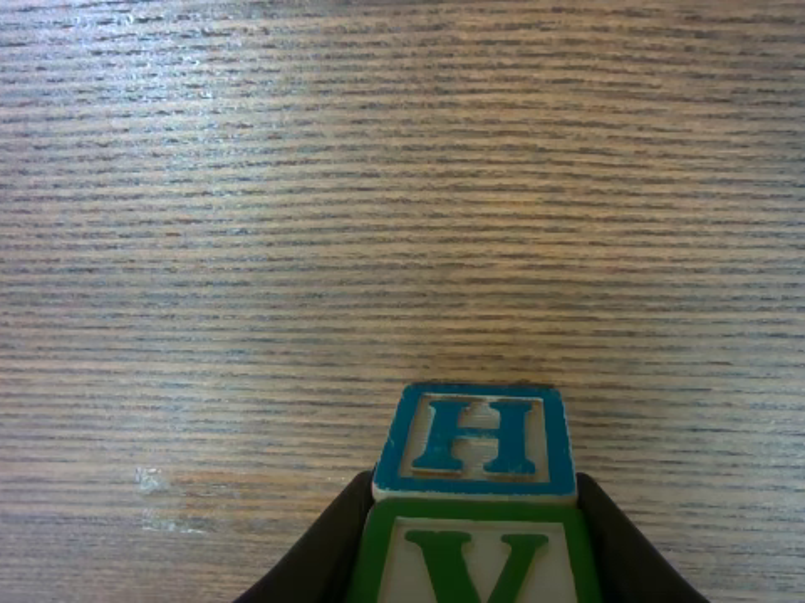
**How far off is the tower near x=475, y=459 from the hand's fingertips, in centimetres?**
~1.5 centimetres

